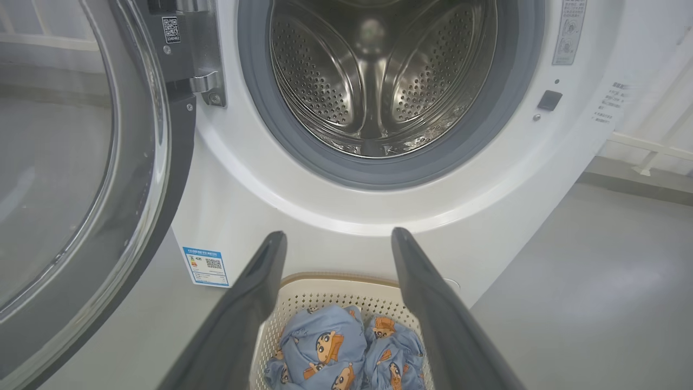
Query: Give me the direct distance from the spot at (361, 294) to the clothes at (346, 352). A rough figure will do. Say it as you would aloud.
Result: Ninety-eight millimetres
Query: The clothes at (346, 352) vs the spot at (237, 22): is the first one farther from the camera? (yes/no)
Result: Yes
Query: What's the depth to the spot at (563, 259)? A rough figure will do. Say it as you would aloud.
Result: Seven hundred seventy-two millimetres
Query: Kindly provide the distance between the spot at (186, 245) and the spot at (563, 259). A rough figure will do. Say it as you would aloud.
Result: Nine hundred sixty-two millimetres
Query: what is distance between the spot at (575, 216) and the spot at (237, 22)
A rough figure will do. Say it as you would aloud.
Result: One thousand two hundred fifteen millimetres
